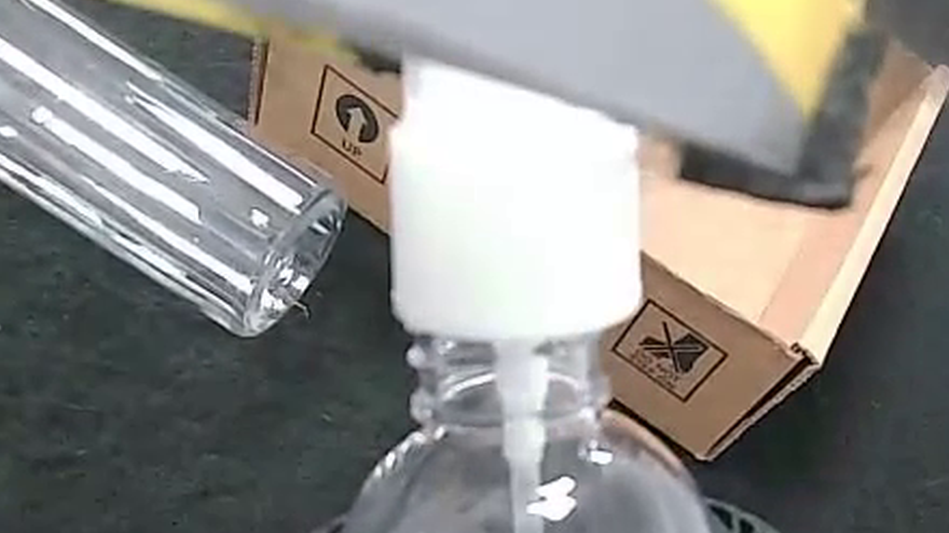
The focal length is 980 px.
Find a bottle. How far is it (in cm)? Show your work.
Pixel: (83, 126)
Edge pixels: (44, 207), (141, 59)
Size in the image = √((141 - 44)² + (207 - 59)²) = 177 px
Physical size ≈ 3.9 cm
Depth = focal length × physical size / size in the image = 980 × 3.9 / 177 = 21.6 cm
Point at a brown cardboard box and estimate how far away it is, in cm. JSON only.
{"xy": [753, 279], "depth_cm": 30.1}
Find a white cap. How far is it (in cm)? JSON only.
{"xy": [514, 182], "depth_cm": 8.5}
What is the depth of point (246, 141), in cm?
21.9
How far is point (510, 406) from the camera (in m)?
0.094
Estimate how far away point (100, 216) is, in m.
0.217
